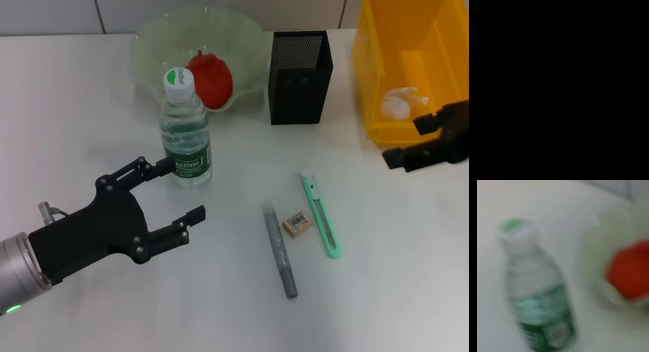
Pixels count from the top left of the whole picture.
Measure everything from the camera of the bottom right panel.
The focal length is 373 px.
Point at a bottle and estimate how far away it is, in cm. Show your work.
Position in the image: (539, 302)
Edges: (507, 300), (565, 284)
Size in pixels = √((565 - 507)² + (300 - 284)²) = 60 px
Physical size ≈ 5.7 cm
Distance from the camera = focal length · physical size / size in pixels = 373 · 5.7 / 60 = 35.4 cm
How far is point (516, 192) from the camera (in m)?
0.698
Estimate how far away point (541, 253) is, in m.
0.333
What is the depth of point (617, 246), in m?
0.518
